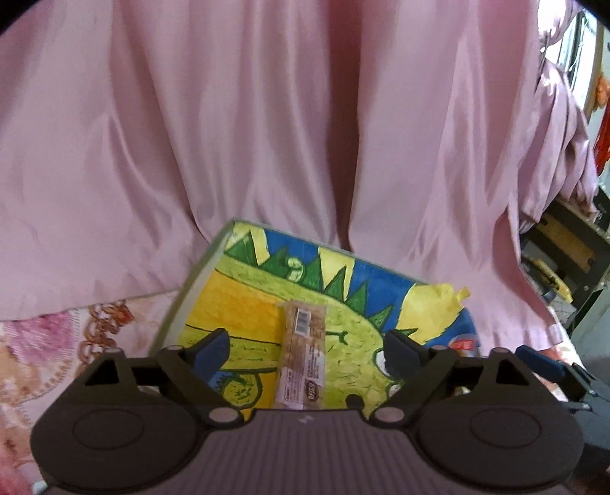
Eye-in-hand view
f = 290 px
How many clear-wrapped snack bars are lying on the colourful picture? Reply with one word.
One
Could you estimate how far the plain pink curtain at (267, 114) is from the camera?
30.3 centimetres.
Which of pixel (229, 212) and pixel (117, 338) is at the front, depth-wise?
Pixel (117, 338).
Let me know the depth of the spot at (244, 289).
31.3 centimetres.
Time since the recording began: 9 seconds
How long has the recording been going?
9 seconds
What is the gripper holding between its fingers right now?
Nothing, it looks empty
Guess how far pixel (443, 201) is from the lens.
40.0 centimetres.
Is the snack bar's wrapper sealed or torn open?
The wrapper looks sealed.
